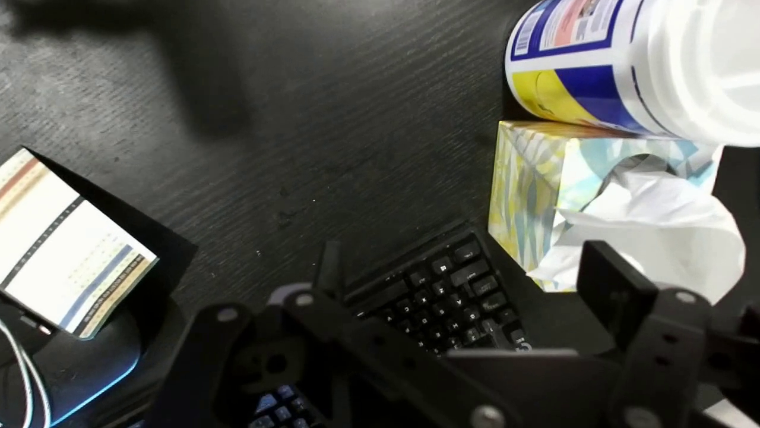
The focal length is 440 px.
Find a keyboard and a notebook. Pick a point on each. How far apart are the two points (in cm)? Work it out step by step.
Keyboard: pixel (436, 293), depth: about 40.3 cm
Notebook: pixel (75, 263), depth: about 36.9 cm
Offset across the image: about 31.2 cm
Depth offset = 40.3 - 36.9 = 3.4 cm
Total distance = sqrt(offset across the image^2 + depth offset^2) = sqrt(31.2^2 + 3.4^2) = 31.4 cm
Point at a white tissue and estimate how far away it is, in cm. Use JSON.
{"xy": [653, 207], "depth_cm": 25.8}
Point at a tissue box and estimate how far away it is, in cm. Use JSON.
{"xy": [558, 158], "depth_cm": 29.6}
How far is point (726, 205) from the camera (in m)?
0.455
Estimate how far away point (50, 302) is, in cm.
36.9
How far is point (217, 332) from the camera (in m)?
0.100
